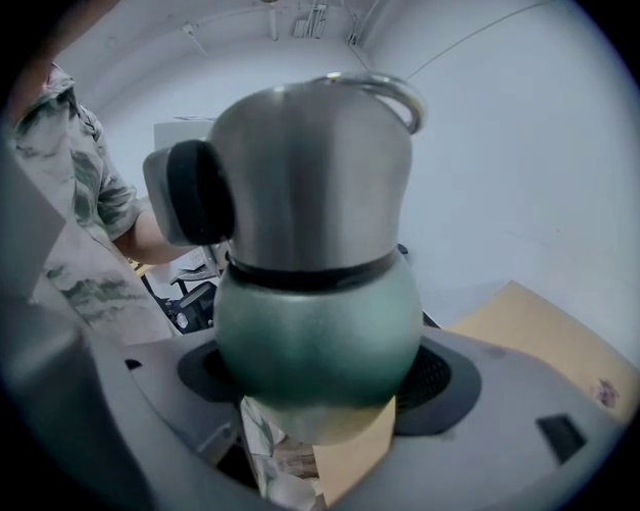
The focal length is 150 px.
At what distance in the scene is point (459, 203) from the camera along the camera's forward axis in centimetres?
76.3

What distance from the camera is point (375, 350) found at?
0.175ft

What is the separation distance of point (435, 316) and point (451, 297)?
0.968ft

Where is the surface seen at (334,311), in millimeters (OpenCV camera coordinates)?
(5, 21, 55)

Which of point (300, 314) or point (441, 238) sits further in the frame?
point (441, 238)

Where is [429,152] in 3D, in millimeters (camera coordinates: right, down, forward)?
(824, -773, 878)

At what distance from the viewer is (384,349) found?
54 millimetres

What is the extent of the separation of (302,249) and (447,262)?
4.309 ft

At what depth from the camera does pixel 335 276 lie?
0.06m

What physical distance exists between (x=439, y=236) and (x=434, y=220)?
0.13 metres

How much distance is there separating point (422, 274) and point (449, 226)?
0.53m

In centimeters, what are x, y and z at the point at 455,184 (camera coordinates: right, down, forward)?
(89.0, -46.2, 75.4)

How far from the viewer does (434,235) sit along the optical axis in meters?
1.05

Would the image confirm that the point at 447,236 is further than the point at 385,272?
Yes

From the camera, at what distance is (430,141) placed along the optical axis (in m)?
0.83

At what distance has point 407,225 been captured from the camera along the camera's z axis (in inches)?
53.70

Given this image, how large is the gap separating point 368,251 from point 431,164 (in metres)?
1.36

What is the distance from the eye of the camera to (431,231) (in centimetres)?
107.7

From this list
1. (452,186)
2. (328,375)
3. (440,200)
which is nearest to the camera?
(328,375)

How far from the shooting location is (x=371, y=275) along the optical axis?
0.06 m

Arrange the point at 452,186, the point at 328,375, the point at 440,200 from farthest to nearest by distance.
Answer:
the point at 440,200
the point at 452,186
the point at 328,375

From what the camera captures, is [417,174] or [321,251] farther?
[417,174]
